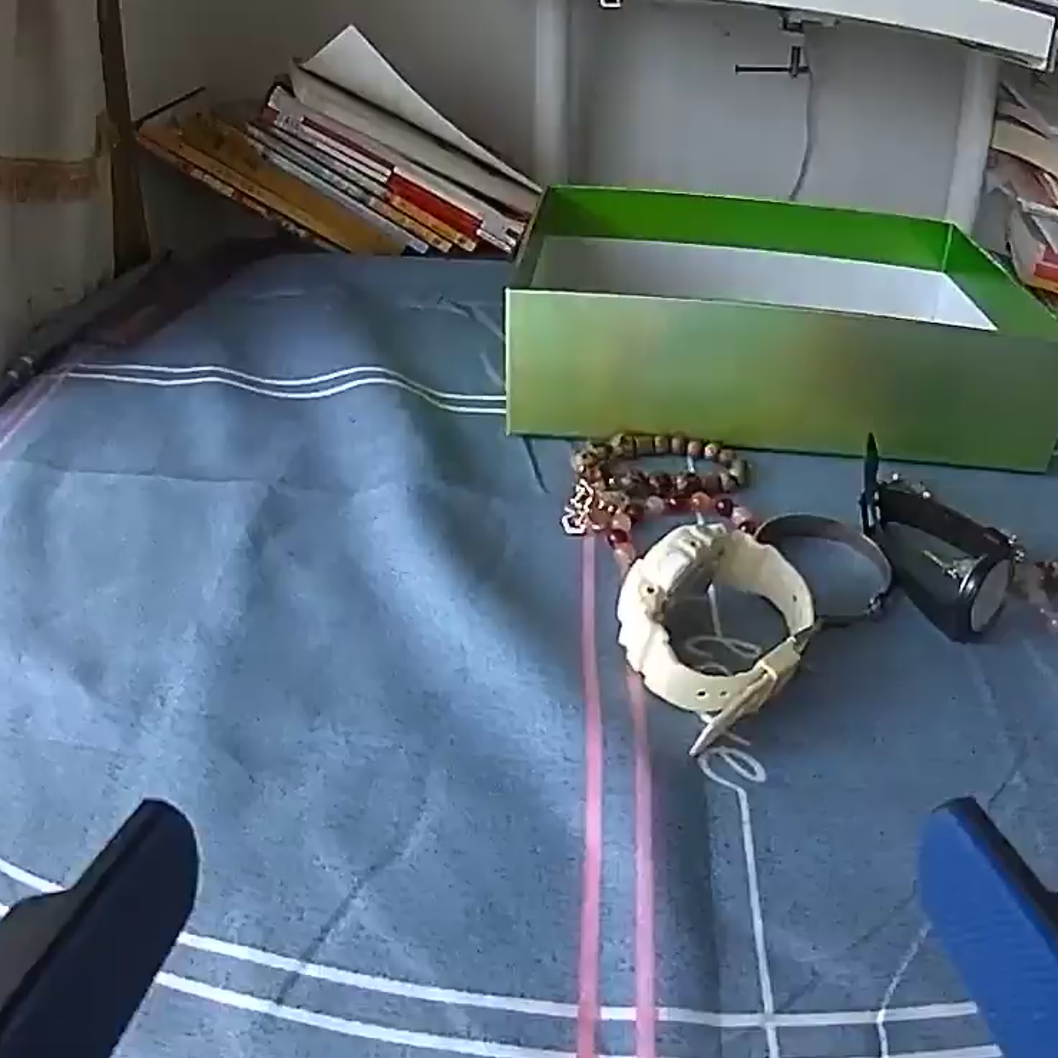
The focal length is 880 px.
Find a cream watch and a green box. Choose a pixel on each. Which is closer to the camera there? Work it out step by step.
Cream watch: pixel (691, 559), depth ≈ 27.8 cm
Green box: pixel (731, 320), depth ≈ 36.9 cm
Depths: 27.8 < 36.9
Closer to the camera: cream watch
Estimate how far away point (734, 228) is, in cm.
53.7
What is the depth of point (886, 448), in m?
0.400
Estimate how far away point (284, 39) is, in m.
0.651
